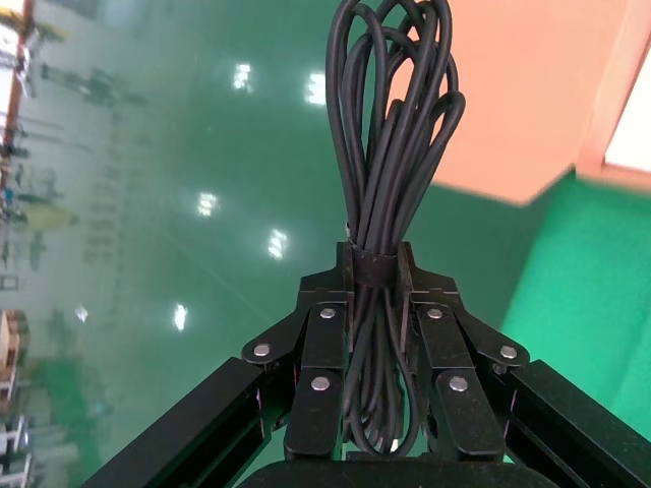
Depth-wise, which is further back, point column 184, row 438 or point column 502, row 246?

Point column 502, row 246 is farther.

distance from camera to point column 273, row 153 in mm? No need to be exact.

741 millimetres, roughly.

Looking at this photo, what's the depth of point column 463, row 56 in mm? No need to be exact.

Roughly 445 millimetres from the viewpoint.

